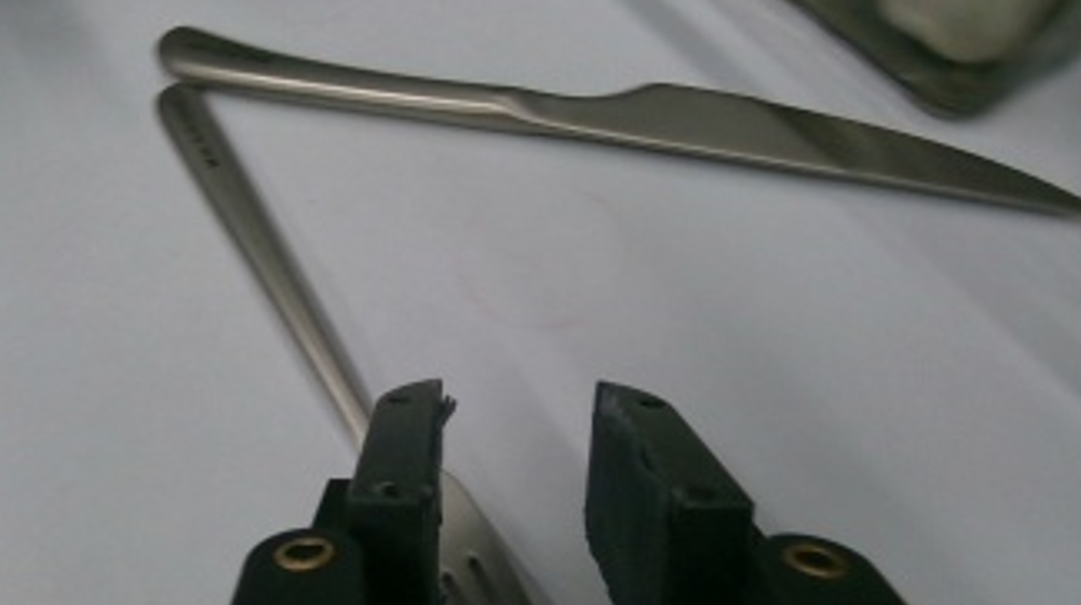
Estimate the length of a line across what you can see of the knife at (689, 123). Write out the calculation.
True span ~ 21.9 cm
Edge pixels: (160, 45), (1026, 173)
Apparent span = sqrt((1026 - 160)**2 + (173 - 45)**2) = 875 px
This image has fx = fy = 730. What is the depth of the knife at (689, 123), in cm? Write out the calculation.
Depth = focal length * true span / apparent span = 730 * 21.9 / 875 = 18.3 cm
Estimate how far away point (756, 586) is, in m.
0.067
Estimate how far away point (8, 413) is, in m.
0.170
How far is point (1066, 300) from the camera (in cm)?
14.3
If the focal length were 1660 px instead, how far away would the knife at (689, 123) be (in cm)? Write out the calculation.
Depth = focal length * true span / apparent span = 1660 * 21.9 / 875 = 41.5 cm
